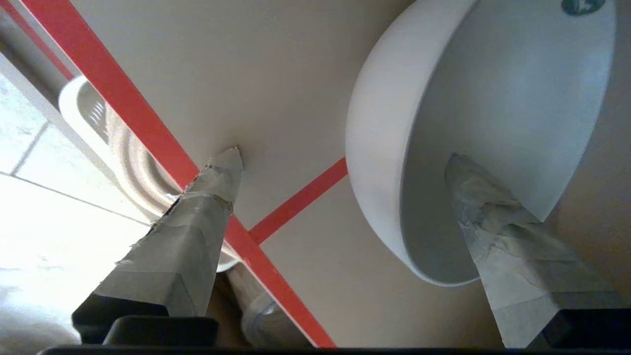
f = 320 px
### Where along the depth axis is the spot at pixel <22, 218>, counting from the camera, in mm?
517 mm.

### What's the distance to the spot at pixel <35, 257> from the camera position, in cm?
54.8 cm.

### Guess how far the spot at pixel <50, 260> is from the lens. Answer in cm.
56.2 cm.

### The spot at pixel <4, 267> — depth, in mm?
539 mm.

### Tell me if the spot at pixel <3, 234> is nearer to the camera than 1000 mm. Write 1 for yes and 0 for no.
1

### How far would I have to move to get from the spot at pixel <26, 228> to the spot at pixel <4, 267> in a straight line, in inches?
3.4 in.

